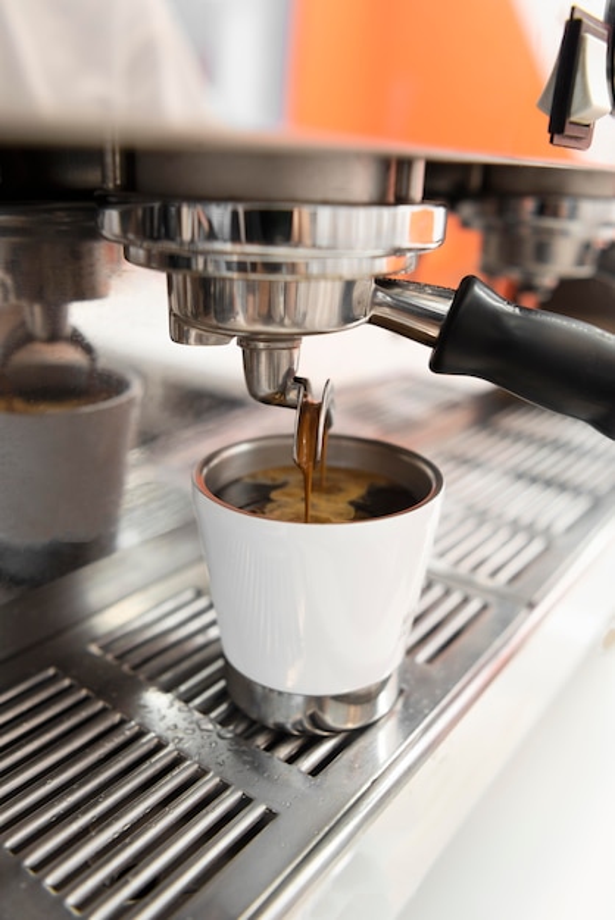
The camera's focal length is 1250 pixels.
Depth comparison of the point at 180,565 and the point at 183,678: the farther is the point at 180,565.
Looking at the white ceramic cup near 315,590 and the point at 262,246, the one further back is the white ceramic cup near 315,590.
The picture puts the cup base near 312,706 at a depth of 42.6 centimetres.
